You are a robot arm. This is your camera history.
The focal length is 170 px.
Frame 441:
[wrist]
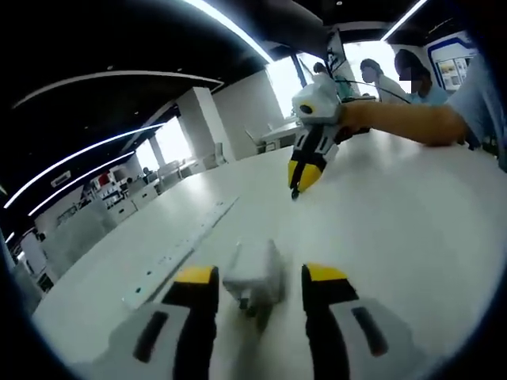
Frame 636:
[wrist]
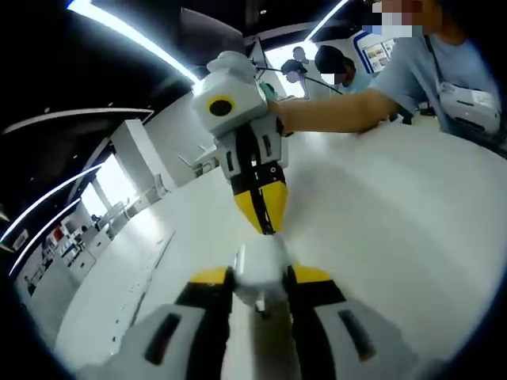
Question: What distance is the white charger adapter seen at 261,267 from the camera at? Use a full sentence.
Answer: Relative to the camera, the white charger adapter seen at 261,267 sits at a depth of 10.1 centimeters.

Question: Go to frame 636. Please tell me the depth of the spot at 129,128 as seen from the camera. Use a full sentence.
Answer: The spot at 129,128 appears at a camera distance of 300.5 centimeters.

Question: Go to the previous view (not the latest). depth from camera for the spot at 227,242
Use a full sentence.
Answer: The picture puts the spot at 227,242 at a depth of 20.9 centimeters.

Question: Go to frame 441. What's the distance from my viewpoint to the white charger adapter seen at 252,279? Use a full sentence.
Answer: The white charger adapter seen at 252,279 has a depth from the camera of 9.4 centimeters.

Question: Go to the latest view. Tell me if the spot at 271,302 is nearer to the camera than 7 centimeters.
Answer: No.

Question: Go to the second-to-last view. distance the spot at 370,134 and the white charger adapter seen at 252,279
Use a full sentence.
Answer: The distance from the spot at 370,134 to the white charger adapter seen at 252,279 is 59.7 centimeters.

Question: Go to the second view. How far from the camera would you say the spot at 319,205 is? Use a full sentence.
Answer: The picture puts the spot at 319,205 at a depth of 18.9 centimeters.

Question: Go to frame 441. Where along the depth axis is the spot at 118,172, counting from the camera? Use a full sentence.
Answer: Judging by eye, the spot at 118,172 is 407.8 centimeters from the camera.

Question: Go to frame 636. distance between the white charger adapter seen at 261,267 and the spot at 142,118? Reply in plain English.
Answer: Straight-line distance, the white charger adapter seen at 261,267 to the spot at 142,118: 540.7 centimeters.

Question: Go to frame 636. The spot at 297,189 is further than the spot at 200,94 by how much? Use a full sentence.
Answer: Along the optical axis, the spot at 297,189 lies beyond the spot at 200,94 by 10.6 centimeters.

